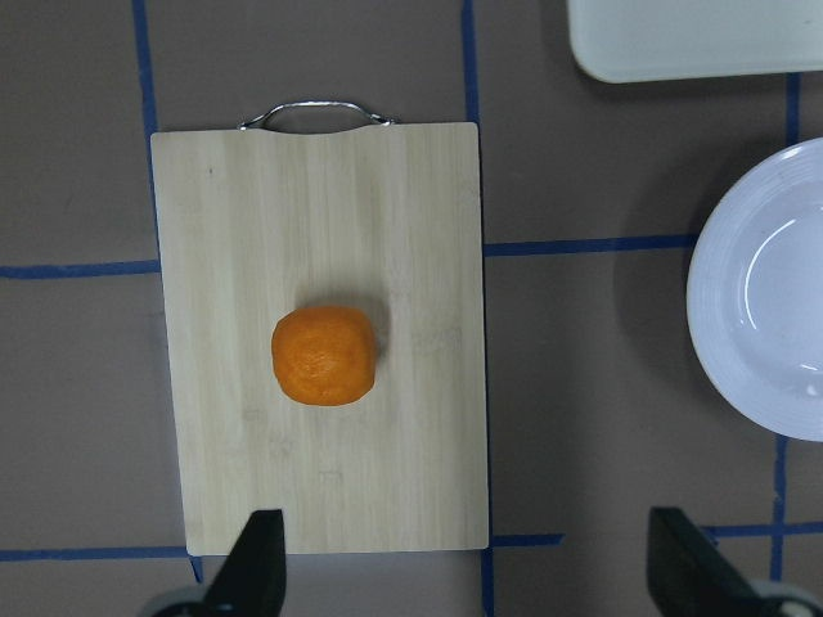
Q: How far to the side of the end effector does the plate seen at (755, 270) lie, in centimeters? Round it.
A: right: 24 cm
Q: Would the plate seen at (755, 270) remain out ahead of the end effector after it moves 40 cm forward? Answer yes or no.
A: no
